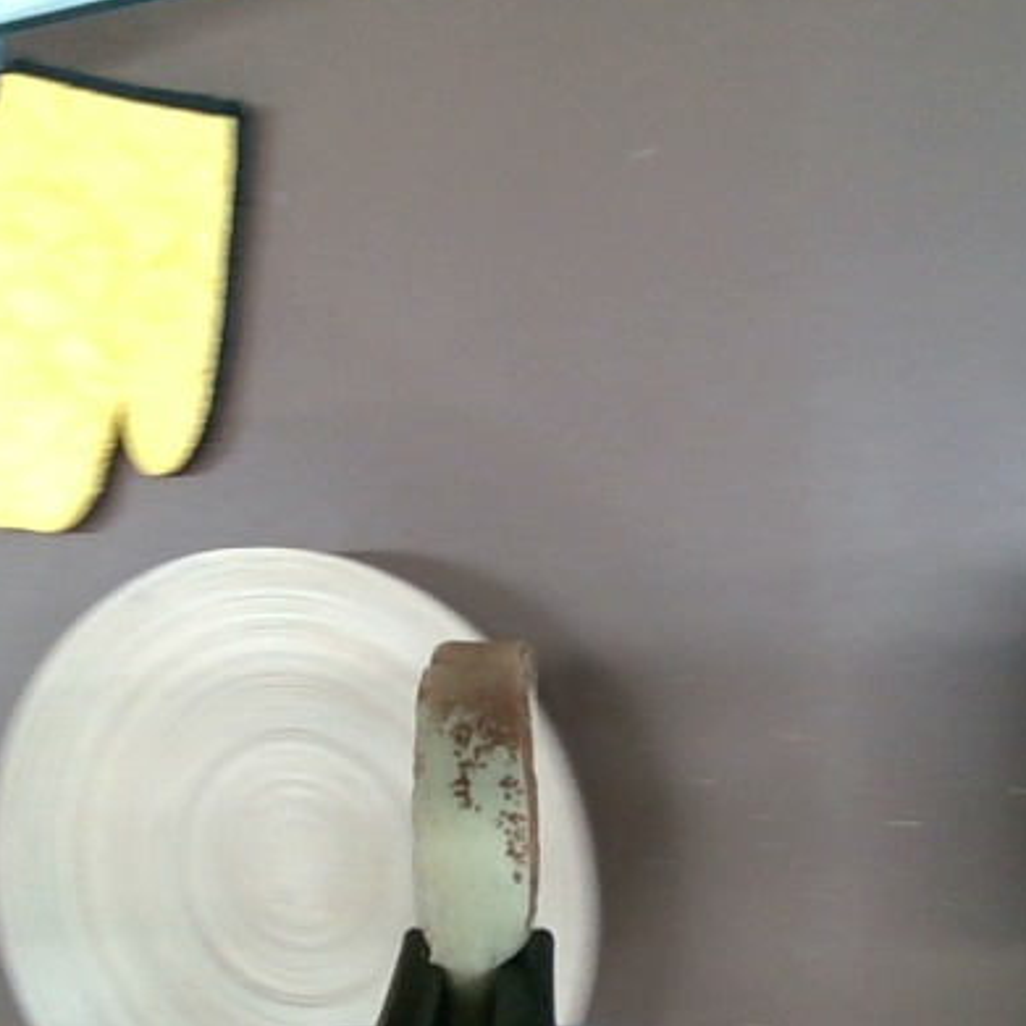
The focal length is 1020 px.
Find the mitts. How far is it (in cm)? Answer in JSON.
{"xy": [14, 297], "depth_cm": 50.0}
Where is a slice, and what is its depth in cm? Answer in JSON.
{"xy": [478, 809], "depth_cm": 14.8}
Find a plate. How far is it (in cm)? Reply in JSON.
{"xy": [200, 822], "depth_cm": 48.9}
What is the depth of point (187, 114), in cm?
47.9
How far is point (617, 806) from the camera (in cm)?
45.2
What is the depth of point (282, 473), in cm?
49.3
